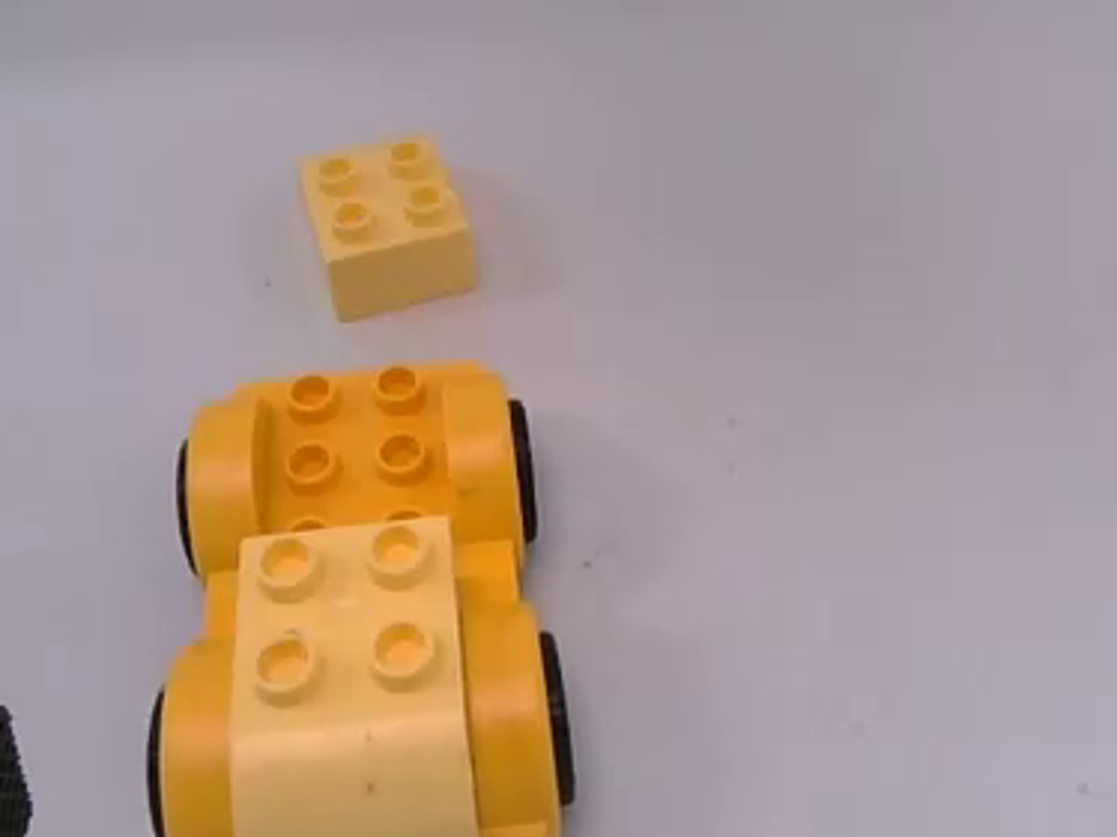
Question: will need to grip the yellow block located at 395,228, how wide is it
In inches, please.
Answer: 1.3 in

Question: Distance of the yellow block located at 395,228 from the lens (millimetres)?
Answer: 254 mm

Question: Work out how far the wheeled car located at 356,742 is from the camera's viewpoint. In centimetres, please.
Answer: 15.9 cm

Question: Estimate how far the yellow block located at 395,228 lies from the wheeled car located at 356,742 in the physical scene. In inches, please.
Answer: 4.8 in

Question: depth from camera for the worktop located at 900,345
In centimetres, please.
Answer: 25.6 cm

